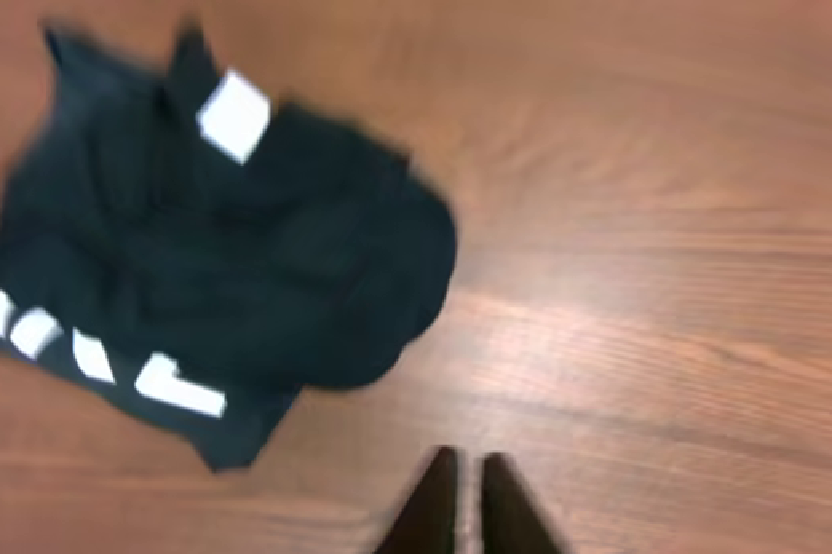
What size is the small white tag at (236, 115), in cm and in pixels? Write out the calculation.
Physical span: about 3.8 cm
Opposite edges: (216, 145), (255, 89)
Apparent span = sqrt((255 - 216)^2 + (145 - 89)^2) = 68 px
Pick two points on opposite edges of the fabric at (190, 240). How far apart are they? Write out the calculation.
Physical span: about 25.2 cm
Opposite edges: (26, 153), (400, 351)
Apparent span = sqrt((400 - 26)^2 + (351 - 153)^2) = 423 px
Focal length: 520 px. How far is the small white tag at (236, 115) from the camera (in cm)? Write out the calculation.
Depth = focal length * physical span / apparent span = 520 * 3.8 / 68 = 29.1 cm
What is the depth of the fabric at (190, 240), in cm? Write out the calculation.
Depth = focal length * physical span / apparent span = 520 * 25.2 / 423 = 31.0 cm
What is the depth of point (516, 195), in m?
0.404
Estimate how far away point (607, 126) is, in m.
0.422
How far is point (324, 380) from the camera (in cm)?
34.3
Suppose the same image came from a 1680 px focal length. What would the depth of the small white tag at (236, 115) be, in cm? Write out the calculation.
Depth = focal length * physical span / apparent span = 1680 * 3.8 / 68 = 93.9 cm
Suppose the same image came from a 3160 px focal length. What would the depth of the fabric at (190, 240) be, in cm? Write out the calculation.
Depth = focal length * physical span / apparent span = 3160 * 25.2 / 423 = 188.3 cm
